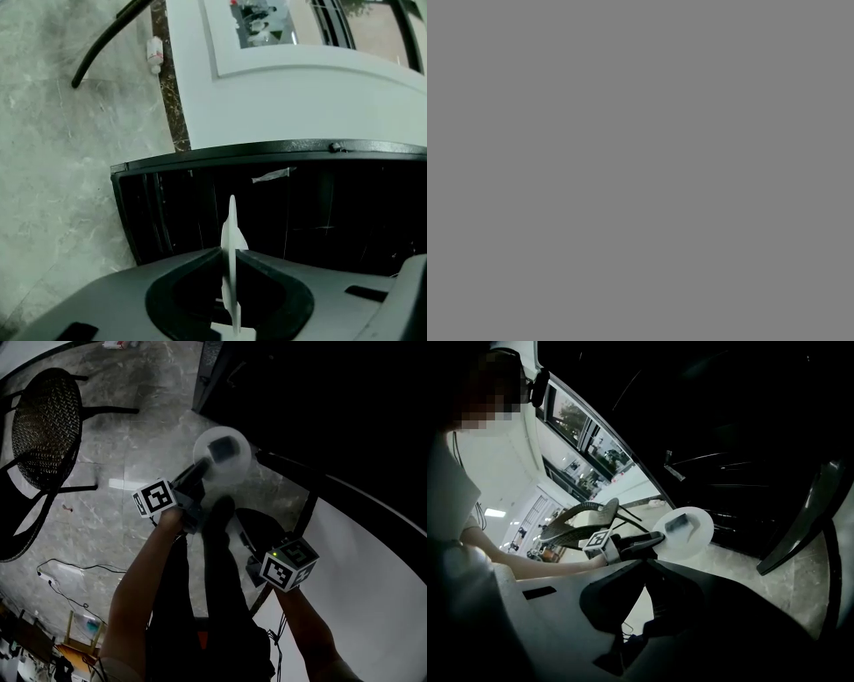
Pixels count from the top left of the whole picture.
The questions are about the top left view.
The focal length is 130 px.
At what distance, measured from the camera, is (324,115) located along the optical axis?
0.404m

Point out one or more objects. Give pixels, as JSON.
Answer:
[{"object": "dark fridge", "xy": [335, 218]}]

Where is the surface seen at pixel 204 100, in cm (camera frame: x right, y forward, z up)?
(-4.0, 54.2, 29.6)

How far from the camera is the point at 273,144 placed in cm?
19.4

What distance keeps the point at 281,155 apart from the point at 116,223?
1.507 ft

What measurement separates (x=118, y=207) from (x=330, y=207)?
0.703 meters

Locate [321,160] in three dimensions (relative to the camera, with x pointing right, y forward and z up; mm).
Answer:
(168, 171, 21)

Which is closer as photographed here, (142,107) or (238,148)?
(238,148)

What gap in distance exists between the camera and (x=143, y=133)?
483mm

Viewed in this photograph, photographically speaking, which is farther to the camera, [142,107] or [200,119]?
[200,119]

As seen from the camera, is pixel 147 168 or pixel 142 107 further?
pixel 142 107

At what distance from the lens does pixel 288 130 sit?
469mm

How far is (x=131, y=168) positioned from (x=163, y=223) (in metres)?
0.168

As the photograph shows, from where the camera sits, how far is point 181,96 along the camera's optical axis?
0.562m

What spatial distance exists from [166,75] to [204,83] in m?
0.194

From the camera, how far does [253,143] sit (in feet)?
0.670

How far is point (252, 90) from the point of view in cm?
47.4

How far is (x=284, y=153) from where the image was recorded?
18.9 cm
